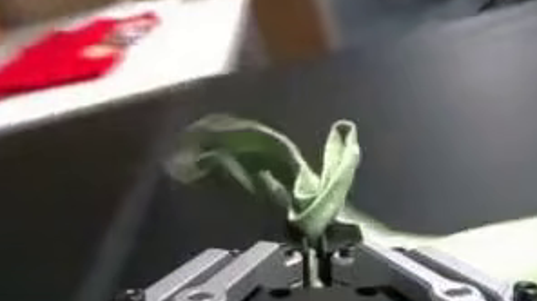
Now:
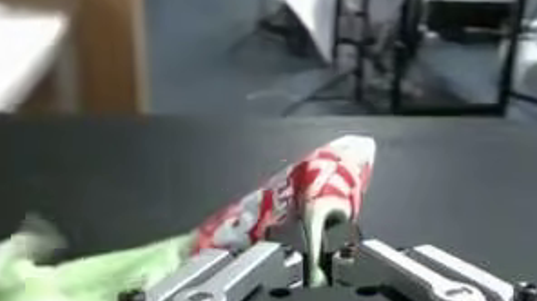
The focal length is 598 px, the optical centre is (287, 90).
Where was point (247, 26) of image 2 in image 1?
out of view
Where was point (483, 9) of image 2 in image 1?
out of view
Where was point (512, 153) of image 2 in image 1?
out of view
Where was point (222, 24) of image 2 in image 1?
out of view
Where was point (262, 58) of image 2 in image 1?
out of view
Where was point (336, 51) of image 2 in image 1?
out of view
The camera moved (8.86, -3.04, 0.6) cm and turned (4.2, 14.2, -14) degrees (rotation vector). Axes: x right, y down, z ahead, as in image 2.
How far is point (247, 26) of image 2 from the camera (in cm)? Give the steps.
In image 1: out of view, so can't triangulate
Depth by eye ≈ 414.9 cm
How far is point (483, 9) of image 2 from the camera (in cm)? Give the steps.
In image 1: out of view, so can't triangulate
Depth by eye ≈ 421.4 cm
